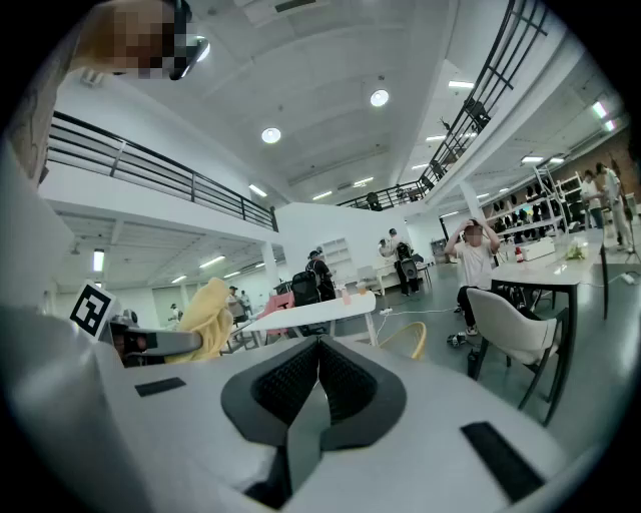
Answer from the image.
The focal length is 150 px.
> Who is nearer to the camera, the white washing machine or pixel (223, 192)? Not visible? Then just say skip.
skip
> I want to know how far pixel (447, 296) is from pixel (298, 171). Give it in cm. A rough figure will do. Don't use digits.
Six hundred ninety-one centimetres.
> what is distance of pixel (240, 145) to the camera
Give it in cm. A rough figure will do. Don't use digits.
Three hundred eighty-seven centimetres.
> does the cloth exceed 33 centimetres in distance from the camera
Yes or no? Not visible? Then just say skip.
No.
